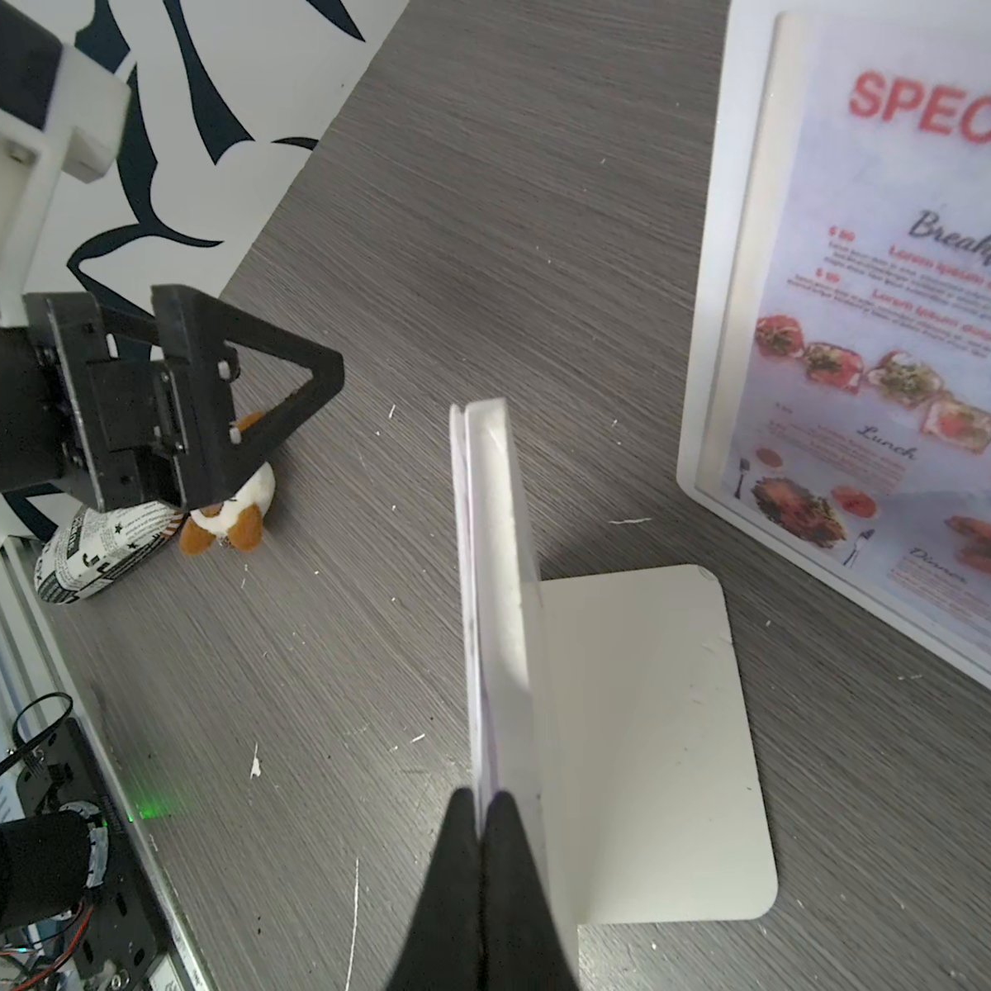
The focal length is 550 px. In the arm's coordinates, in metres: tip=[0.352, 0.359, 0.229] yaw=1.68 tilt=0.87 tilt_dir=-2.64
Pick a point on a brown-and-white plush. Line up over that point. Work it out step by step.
Brown-and-white plush: at (235, 521)
Where the gripper would land: (677, 741)
Offset right in the picture ≈ -0.284 m
Offset up in the picture ≈ 0.128 m
Picture right, in the arm's axes = (cos(yaw), sin(yaw)) = (cos(1.68), sin(1.68)) = (-0.109, 0.994)
Picture up, in the arm's axes = (-sin(yaw), cos(yaw)) = (-0.994, -0.109)
Move = offset right × picture right + offset up × picture up = -0.284 × (-0.109, 0.994) + 0.128 × (-0.994, -0.109) = (-0.096, -0.296) m
Target = tip + move = (0.352, 0.359) + (-0.096, -0.296) = (0.256, 0.063) m
Length of the move = √((-0.096)² + (-0.296)²) = 0.311 m
Already lined up (within 0.02 m)? 0.311 ≥ 0.02, so no
